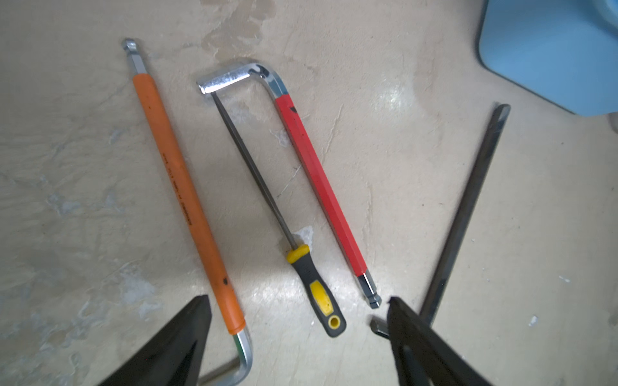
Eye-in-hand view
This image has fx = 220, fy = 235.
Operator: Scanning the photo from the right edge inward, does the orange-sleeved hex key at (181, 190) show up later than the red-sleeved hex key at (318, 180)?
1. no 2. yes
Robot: 2
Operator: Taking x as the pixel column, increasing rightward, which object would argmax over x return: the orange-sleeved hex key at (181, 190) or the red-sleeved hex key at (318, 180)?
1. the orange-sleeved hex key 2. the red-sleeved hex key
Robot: 2
